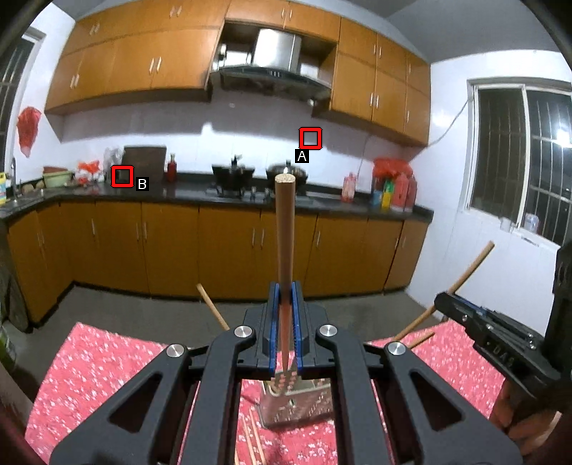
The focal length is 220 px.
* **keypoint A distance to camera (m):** 1.85
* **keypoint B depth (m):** 1.45
